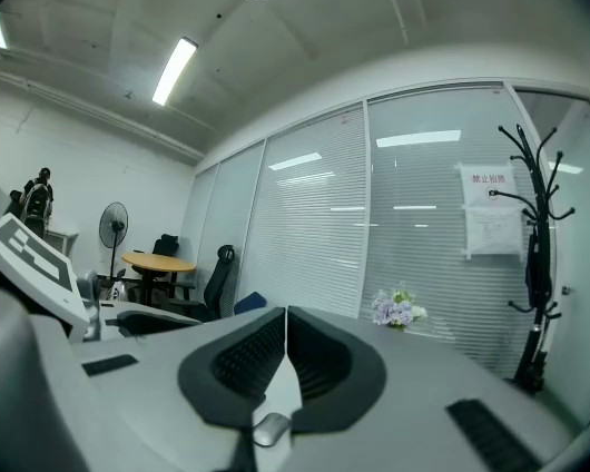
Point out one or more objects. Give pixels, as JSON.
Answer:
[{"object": "mouse", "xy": [269, 428]}]

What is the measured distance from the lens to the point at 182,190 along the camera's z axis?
271.2 centimetres

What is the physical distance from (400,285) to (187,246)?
2750mm

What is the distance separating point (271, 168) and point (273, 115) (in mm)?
755

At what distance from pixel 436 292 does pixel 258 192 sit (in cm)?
152.3

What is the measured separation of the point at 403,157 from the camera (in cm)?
84.2

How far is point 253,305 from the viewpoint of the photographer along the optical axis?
117.3 cm

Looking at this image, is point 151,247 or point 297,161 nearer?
point 297,161

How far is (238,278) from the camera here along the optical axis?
149.7cm

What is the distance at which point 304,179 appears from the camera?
4.072ft

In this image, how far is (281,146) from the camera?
1.48 metres

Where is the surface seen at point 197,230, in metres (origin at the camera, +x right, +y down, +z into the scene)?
(-1.422, -0.059, 2.228)

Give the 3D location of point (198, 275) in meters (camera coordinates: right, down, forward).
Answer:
(-1.256, 0.536, 1.991)

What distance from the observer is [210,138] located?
2.69 metres

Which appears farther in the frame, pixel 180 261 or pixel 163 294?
pixel 163 294

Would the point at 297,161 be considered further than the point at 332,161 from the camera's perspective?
Yes

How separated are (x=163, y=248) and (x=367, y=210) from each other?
10.308 ft

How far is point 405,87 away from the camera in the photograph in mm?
807
